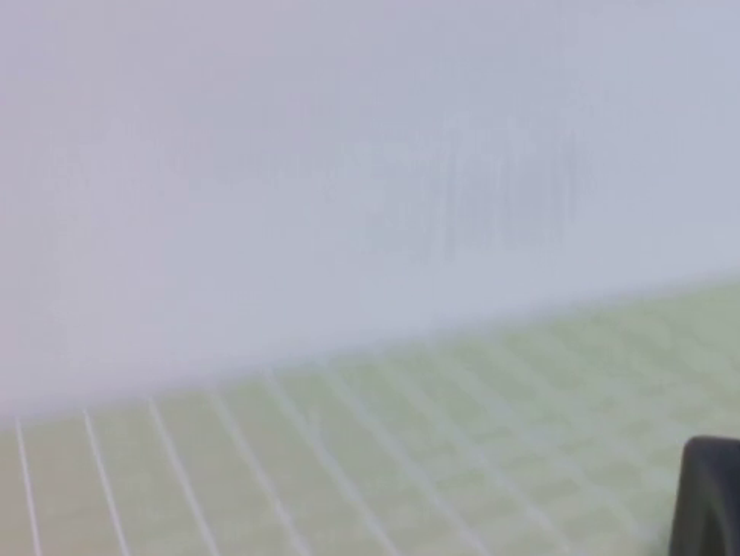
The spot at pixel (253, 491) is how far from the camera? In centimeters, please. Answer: 61.1 centimeters.
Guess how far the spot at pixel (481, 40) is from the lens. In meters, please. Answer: 0.728 meters or so.
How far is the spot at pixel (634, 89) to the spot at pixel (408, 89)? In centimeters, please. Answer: I'd say 20.8 centimeters.
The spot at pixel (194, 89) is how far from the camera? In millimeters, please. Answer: Maybe 668 millimeters.
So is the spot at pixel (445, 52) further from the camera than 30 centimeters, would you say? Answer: Yes
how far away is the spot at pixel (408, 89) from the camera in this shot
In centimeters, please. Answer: 72.1 centimeters.
